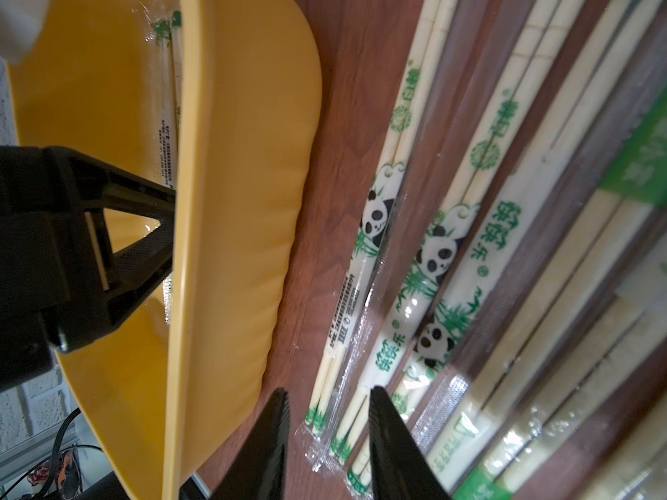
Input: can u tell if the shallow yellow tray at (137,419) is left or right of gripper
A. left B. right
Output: A
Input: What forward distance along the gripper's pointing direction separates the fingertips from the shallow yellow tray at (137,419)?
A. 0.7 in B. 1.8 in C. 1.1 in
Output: B
